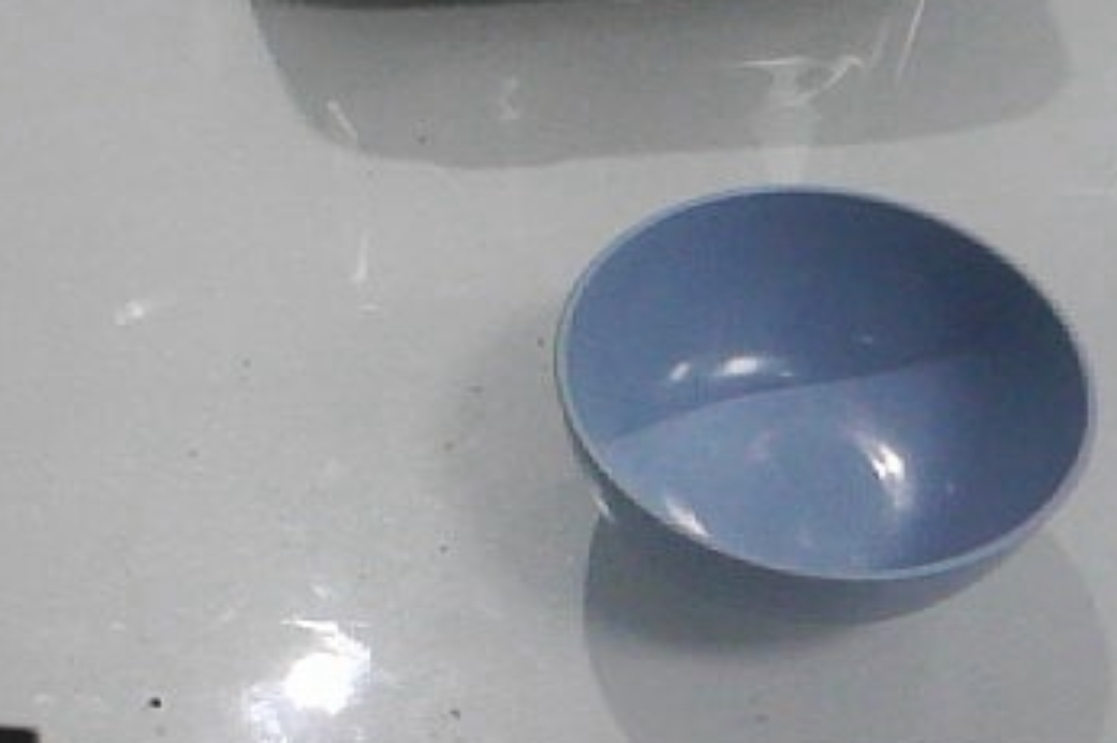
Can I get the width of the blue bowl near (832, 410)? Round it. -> about 13 cm
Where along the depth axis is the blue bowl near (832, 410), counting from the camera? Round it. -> about 46 cm
